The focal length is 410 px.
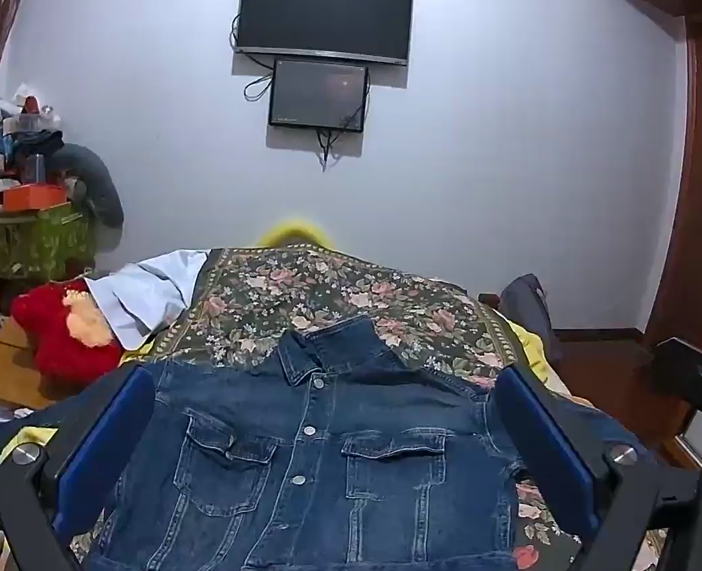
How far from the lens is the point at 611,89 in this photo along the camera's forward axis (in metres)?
1.68

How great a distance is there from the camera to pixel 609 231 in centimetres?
193.3

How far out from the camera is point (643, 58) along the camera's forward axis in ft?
5.31

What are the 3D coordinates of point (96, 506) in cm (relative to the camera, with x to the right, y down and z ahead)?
(-5.5, 5.1, 6.9)

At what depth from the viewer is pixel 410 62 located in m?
1.60

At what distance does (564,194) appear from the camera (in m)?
1.85

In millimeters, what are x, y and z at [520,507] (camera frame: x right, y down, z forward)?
(178, 234, 360)

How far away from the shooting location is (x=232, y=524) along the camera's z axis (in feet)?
1.36

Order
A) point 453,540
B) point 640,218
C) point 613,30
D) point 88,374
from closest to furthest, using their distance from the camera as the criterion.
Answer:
1. point 453,540
2. point 88,374
3. point 613,30
4. point 640,218

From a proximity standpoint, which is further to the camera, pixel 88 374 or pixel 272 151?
pixel 272 151

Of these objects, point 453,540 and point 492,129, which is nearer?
point 453,540

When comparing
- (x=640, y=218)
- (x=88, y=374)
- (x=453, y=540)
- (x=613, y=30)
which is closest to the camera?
(x=453, y=540)

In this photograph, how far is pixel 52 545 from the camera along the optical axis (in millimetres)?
42

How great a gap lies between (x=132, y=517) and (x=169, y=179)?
5.421 feet

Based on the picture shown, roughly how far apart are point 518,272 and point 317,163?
1.12 meters

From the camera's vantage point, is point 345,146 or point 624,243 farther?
point 624,243

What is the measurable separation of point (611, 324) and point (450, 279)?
3.776ft

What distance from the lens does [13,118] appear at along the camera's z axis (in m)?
1.26

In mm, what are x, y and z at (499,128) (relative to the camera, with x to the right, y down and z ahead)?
(700, -712, 1726)

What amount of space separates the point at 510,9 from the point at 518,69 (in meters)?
0.31

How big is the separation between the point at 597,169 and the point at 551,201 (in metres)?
0.34

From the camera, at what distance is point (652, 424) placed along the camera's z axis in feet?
4.74

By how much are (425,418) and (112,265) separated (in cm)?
182.2
